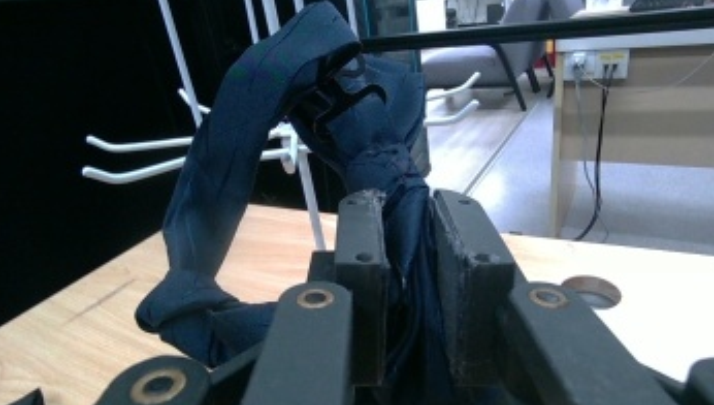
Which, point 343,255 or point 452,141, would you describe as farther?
point 452,141

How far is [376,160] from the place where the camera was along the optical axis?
0.118 meters

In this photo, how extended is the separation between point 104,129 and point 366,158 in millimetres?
1272

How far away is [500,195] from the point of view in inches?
76.84

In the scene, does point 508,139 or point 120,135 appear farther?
point 508,139

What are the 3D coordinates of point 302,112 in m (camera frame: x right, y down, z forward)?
(-0.015, -0.025, 0.125)

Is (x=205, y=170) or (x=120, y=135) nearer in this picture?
(x=205, y=170)

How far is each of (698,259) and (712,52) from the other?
1.025 m

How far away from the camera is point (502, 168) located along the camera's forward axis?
2.220 m

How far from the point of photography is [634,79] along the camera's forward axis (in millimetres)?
1221

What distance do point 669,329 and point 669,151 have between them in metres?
1.176

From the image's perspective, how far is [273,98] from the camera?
0.358 feet

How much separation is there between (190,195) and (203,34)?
1.413 m

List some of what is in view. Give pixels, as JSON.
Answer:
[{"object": "navy tie", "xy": [347, 114]}]

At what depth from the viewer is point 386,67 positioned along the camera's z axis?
134 mm

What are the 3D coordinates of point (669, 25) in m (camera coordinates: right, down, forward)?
(0.617, -0.349, 0.863)

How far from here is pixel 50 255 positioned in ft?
3.576

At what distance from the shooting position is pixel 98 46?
3.809ft
